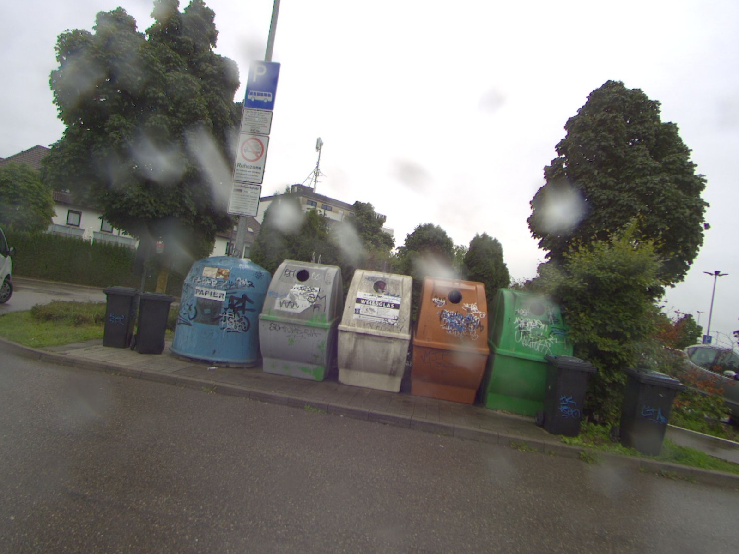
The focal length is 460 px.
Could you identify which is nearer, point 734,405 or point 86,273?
point 734,405

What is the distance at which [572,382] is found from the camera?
5.68 m

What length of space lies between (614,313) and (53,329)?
8882 millimetres

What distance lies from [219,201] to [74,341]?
15.3 ft

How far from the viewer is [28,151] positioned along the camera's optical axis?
4835 centimetres

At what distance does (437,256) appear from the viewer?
5011 cm

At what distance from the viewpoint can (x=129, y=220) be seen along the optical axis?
10.0 metres

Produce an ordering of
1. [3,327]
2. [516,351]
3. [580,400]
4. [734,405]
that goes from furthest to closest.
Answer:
[734,405]
[3,327]
[516,351]
[580,400]

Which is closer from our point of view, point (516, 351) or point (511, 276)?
point (516, 351)

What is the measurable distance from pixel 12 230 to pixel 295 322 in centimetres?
3087

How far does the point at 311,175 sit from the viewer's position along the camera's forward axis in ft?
28.6

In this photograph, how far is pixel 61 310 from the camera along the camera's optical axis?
8.59 metres

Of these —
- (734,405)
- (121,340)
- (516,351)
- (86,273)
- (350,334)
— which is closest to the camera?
(516,351)

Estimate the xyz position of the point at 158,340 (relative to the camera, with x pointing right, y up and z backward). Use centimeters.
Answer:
(-323, -93, -689)

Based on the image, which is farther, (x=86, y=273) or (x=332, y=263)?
(x=86, y=273)

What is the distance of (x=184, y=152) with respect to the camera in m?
9.33

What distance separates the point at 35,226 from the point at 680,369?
39.0m

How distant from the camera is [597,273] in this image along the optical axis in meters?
5.88

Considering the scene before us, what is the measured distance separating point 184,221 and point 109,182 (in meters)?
1.88

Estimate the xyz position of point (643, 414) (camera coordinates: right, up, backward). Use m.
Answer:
(3.13, -1.51, -5.22)

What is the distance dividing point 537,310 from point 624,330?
1517 millimetres

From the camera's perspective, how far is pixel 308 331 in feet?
20.8

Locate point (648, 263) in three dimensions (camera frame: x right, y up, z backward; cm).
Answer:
(354, 16, -584)
